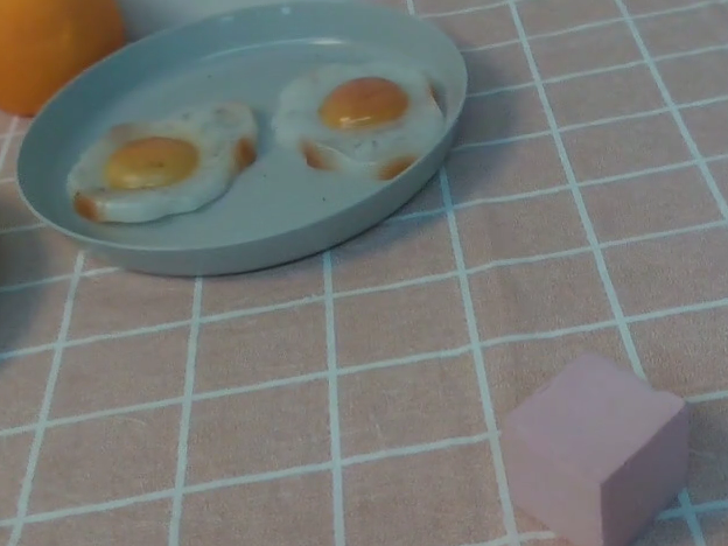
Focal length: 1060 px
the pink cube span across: 1.9 inches
